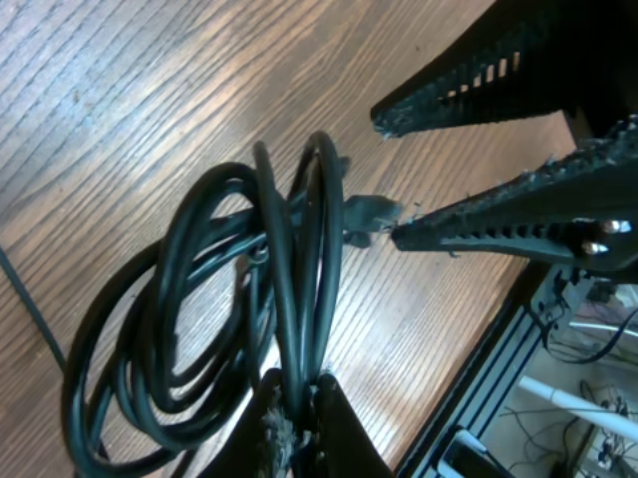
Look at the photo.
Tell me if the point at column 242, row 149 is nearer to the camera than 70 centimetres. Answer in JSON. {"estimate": true}
